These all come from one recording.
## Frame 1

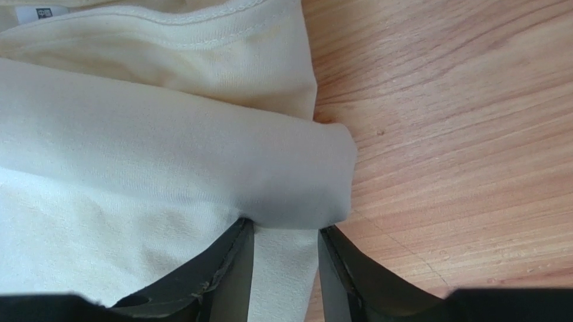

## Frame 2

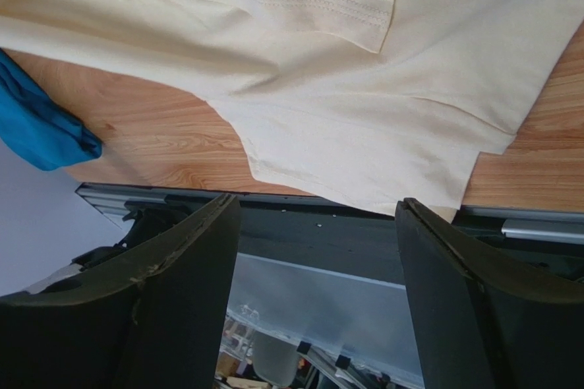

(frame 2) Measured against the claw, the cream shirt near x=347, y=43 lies right.
